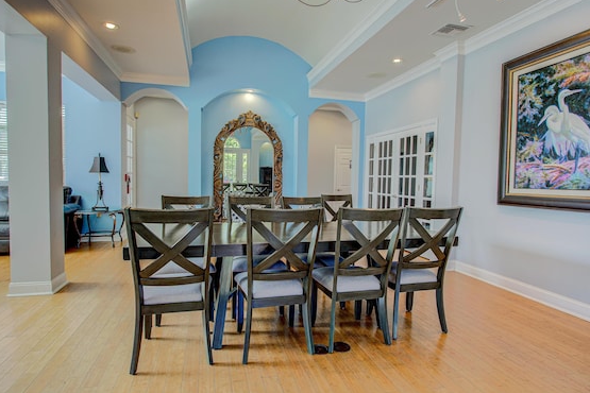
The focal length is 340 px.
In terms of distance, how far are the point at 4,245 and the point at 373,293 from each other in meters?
4.97

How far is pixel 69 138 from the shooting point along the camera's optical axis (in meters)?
5.57

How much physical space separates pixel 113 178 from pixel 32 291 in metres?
2.88

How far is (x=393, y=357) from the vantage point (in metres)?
2.18

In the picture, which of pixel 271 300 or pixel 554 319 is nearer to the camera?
pixel 271 300

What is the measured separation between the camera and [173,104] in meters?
7.06

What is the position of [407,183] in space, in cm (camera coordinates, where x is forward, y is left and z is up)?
(524, -177, 21)

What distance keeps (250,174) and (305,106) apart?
1694 millimetres

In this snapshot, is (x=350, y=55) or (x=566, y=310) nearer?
(x=566, y=310)

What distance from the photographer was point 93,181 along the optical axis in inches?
224

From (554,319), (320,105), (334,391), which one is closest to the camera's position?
(334,391)

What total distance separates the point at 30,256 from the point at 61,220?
452 mm

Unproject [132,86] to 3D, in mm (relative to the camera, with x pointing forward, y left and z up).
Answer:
(5575, 2664, 1804)

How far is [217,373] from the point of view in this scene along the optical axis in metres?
1.97

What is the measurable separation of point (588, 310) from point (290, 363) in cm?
256

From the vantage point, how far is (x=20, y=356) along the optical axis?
2.14 m

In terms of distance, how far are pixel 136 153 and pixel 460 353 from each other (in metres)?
6.70

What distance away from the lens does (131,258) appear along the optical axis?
195cm

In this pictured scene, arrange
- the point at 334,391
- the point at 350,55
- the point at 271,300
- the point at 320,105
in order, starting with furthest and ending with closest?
the point at 320,105 → the point at 350,55 → the point at 271,300 → the point at 334,391

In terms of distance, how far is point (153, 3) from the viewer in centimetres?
325

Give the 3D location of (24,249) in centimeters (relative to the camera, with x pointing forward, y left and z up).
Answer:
(314, 248, -48)

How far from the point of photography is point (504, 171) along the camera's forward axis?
3508 millimetres

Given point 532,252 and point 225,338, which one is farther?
point 532,252
